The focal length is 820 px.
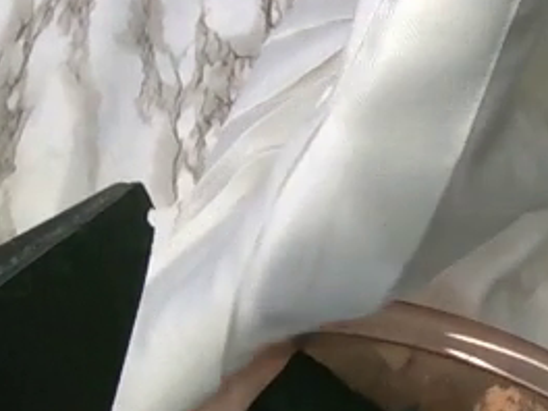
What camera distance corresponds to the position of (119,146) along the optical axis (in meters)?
0.560

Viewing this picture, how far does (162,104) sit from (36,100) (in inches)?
4.17

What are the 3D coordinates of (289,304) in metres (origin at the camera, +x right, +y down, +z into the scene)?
(0.005, 0.029, 0.246)

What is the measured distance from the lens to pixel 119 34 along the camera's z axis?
0.576 metres

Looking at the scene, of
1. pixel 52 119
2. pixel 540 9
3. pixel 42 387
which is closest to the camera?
pixel 42 387

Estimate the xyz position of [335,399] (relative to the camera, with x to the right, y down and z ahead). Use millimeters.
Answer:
(31, 95, 414)

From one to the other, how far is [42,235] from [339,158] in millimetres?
103

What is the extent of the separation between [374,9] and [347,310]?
0.299 ft

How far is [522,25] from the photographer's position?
0.201 m

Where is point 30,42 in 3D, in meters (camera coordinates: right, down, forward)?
(-0.176, -0.120, 0.611)

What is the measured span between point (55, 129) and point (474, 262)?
0.309 m

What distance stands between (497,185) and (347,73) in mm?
62

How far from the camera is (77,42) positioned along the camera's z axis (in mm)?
592

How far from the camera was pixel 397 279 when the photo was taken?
237 millimetres

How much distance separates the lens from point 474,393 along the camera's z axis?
0.429 metres

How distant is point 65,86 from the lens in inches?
23.21

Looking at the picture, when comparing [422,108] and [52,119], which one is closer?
[422,108]

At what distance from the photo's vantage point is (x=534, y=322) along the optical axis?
42.3 cm

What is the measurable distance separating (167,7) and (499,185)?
0.374m

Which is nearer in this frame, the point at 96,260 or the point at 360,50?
the point at 96,260

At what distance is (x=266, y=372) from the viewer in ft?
1.436

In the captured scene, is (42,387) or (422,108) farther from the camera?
(422,108)

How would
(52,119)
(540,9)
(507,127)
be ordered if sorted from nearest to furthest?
(540,9)
(507,127)
(52,119)
